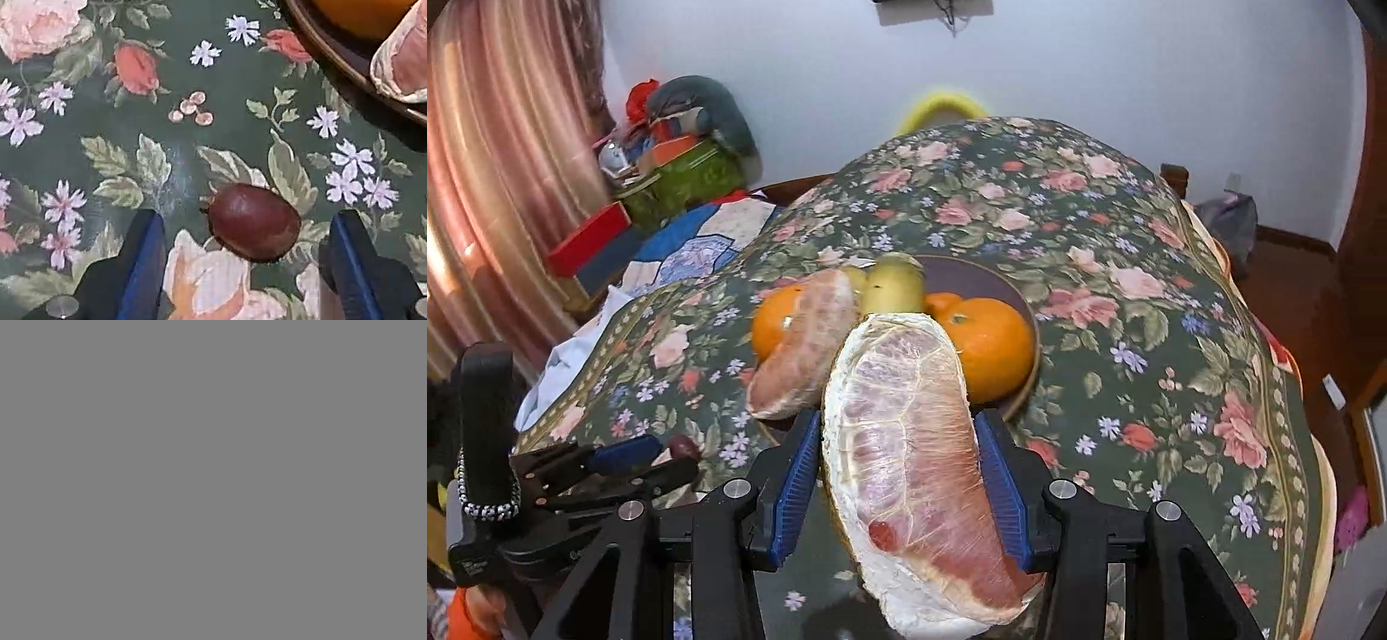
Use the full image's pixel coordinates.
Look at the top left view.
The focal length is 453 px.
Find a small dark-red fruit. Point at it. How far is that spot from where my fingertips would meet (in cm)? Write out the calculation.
Where the fingertips would meet: at (249, 226), depth ≈ 13.1 cm
Small dark-red fruit: at (255, 222), depth ≈ 12.3 cm
Ahead = object depth − fingertip depth = 12.3 − 13.1 = -0.8 cm
Right of the fingertips ≈ 0.2 cm
Down from the fingertips ≈ -0.3 cm
Distance = √(ahead² + right² + down²) = √((-0.8)² + 0.2² + (-0.3)²) = 0.9 cm
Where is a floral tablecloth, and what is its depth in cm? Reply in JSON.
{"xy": [14, 90], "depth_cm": 14.3}
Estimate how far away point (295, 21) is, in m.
0.186
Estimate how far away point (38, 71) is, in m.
0.150
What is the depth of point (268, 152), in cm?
15.0
